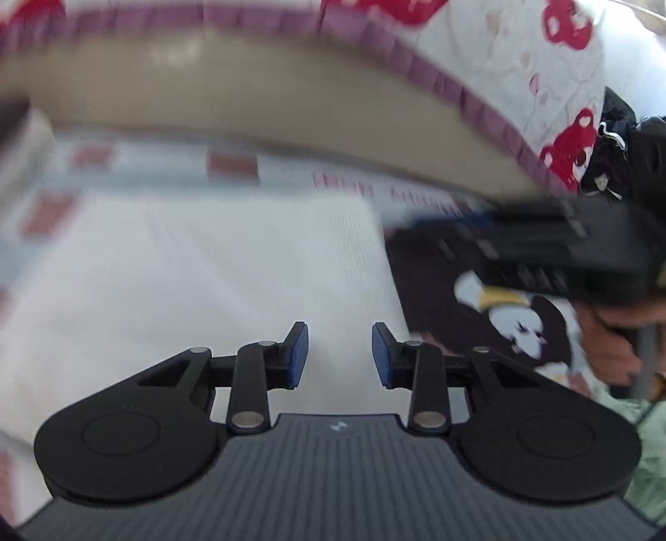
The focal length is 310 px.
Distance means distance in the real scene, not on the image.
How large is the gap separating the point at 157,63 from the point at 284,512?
19.68 inches

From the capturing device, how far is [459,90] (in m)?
0.428

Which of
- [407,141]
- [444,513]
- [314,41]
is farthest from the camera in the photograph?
[407,141]

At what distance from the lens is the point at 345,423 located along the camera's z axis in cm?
6.2

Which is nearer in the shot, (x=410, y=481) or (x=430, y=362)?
(x=410, y=481)

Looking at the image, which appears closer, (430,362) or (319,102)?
(430,362)

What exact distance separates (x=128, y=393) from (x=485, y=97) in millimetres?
585

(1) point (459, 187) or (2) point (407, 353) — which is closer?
(2) point (407, 353)

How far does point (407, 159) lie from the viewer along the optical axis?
0.520 m

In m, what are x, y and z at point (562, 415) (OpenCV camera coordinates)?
(0.053, 0.035, 0.052)

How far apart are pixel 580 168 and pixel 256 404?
85.4cm

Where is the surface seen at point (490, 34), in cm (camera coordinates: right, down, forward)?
(24.9, -37.4, 35.7)

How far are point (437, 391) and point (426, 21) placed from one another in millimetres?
481

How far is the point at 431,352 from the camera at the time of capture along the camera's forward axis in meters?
0.101

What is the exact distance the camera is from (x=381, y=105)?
44.4cm

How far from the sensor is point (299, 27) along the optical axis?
334 millimetres

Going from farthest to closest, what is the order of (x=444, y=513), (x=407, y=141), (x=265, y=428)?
(x=407, y=141), (x=265, y=428), (x=444, y=513)

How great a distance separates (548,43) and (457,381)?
0.630 meters

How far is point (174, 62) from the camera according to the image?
33.1 centimetres

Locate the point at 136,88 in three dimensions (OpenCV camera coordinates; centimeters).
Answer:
(-29.7, -26.3, 33.9)

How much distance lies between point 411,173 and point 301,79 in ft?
0.852

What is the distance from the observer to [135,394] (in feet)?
0.202

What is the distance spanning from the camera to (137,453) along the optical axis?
44 millimetres
